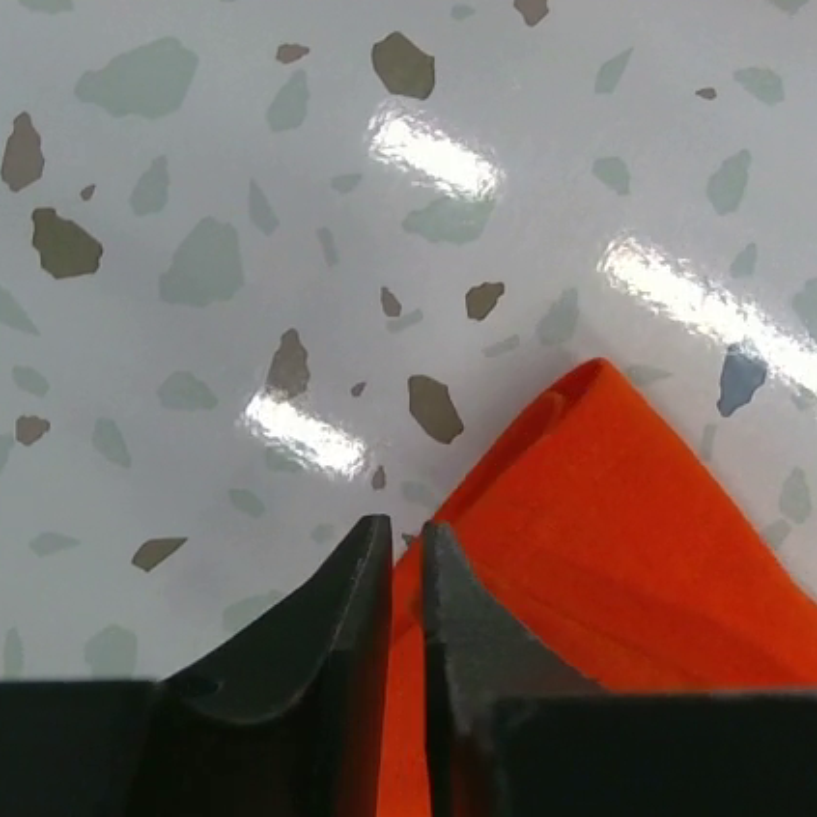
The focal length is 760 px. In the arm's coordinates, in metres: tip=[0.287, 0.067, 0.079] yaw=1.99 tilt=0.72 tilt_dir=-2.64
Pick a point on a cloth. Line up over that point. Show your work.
Cloth: at (595, 528)
Spot straight below the gripper: (432, 466)
Error right in the picture ≈ 0.046 m
Error up in the picture ≈ -0.015 m
Picture right, in the arm's axes = (cos(yaw), sin(yaw)) = (cos(1.99), sin(1.99)) = (-0.407, 0.913)
Picture up, in the arm's axes = (-sin(yaw), cos(yaw)) = (-0.913, -0.407)
Move = error right * picture right + error up * picture up = 0.046 * (-0.407, 0.913) + (-0.015) * (-0.913, -0.407) = (-0.005, 0.048) m
Goal = tip + move = (0.287, 0.067) + (-0.005, 0.048) = (0.282, 0.115) m
Distance to move = sqrt((-0.005)^2 + 0.048^2) = 0.048 m
Lined up before the move (within 0.02 m)? 0.048 >= 0.02, so no
